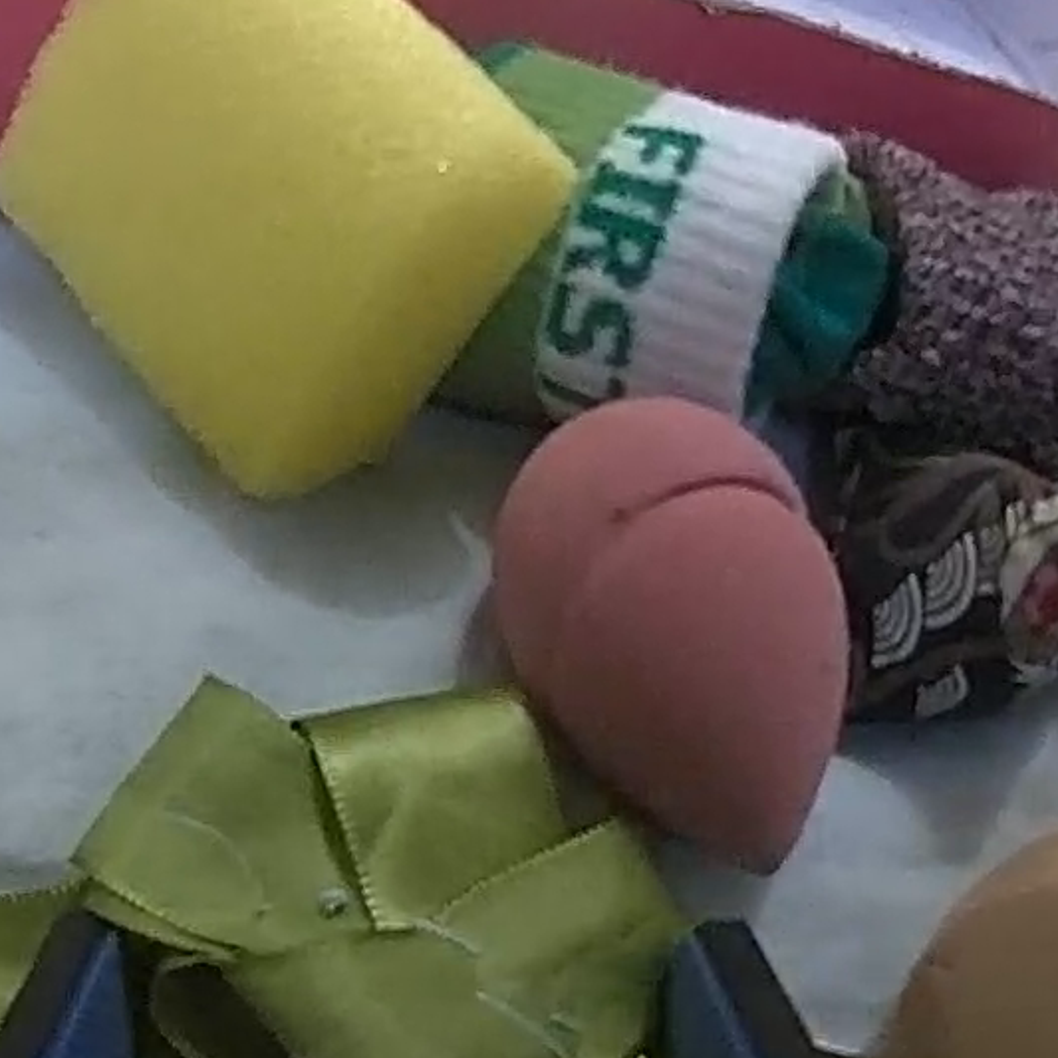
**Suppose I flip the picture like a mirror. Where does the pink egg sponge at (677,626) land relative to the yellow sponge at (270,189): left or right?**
left

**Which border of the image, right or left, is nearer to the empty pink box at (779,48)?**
right

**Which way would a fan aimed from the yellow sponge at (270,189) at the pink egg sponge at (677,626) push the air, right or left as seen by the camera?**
right

